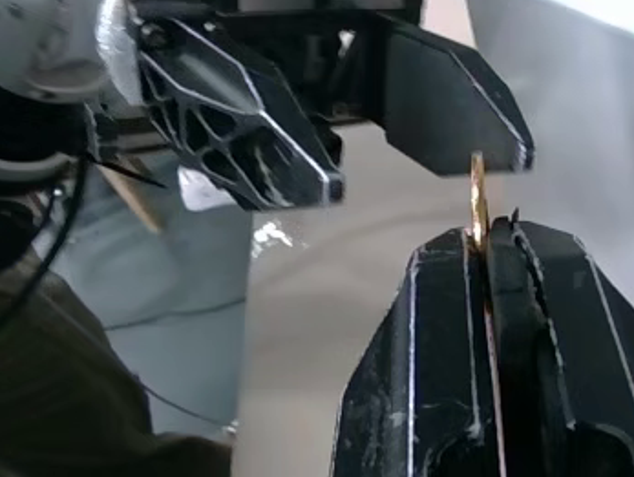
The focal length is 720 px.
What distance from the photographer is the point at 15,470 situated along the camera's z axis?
80.3 cm

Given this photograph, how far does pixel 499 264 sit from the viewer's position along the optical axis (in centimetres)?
7.8

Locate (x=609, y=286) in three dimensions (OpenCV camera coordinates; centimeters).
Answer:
(3.0, 0.5, 7.1)

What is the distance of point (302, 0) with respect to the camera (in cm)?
17.2

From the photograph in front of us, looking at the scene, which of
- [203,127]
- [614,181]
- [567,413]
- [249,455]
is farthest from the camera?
[249,455]

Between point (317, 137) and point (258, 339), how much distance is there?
23.7 centimetres

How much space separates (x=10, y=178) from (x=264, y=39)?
0.659ft

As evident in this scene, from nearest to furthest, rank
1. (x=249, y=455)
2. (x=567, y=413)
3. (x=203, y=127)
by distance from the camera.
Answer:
(x=567, y=413), (x=203, y=127), (x=249, y=455)

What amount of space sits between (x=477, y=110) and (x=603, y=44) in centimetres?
8.9

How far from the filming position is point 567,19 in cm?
22.6

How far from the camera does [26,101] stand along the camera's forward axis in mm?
303

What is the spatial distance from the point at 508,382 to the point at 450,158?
0.100 meters

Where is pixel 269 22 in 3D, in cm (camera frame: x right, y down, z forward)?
(-1.1, -5.1, 17.0)

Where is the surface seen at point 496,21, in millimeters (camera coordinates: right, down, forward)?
(72, -87, 279)

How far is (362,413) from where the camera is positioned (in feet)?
0.215

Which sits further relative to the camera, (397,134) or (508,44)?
(508,44)

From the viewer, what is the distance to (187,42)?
0.172m

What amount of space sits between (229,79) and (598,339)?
111 mm

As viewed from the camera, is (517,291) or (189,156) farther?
(189,156)

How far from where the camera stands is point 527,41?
10.23 inches

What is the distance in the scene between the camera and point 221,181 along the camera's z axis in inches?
7.09

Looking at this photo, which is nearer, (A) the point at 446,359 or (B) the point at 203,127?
(A) the point at 446,359

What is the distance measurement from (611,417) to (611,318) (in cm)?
1.2
